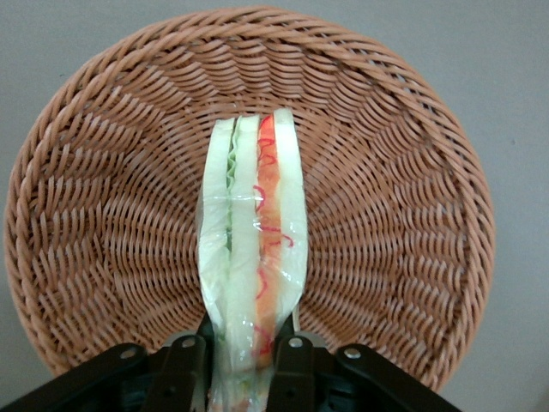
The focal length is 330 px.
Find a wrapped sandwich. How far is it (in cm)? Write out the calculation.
Location: (254, 257)
Endpoints: (198, 262), (307, 258)
Size in pixels = sqrt((307 - 198)**2 + (262 - 258)**2) = 109 px
Real size ~ 4.5 cm
Distance = focal length * real size / size in pixels = 330 * 4.5 / 109 = 13.6 cm
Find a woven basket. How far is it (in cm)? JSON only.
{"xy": [103, 215], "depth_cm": 23.6}
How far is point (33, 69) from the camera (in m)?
0.226
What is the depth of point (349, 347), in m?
0.113
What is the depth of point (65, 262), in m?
0.219
